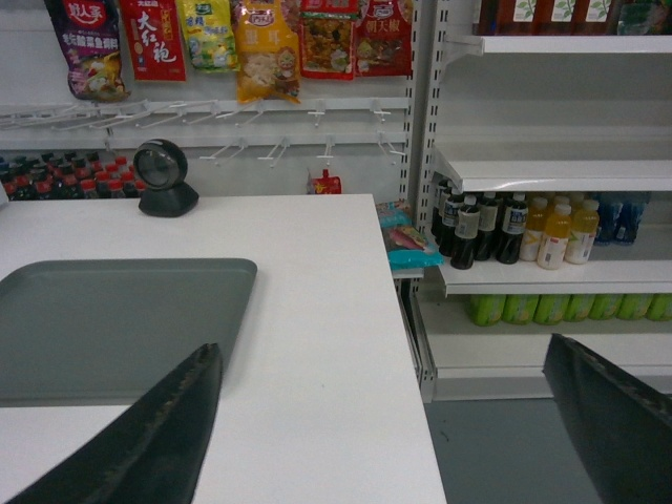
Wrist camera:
Operator: What depth does the camera see point [462, 315] at? [inches]
Robot: 55.1 inches
Operator: depth from camera for point [105, 87]
[inches]
Robot: 43.3 inches
Operator: Would point [36, 467] be more than 10 inches from the camera in this shot? Return a boolean.
Robot: true
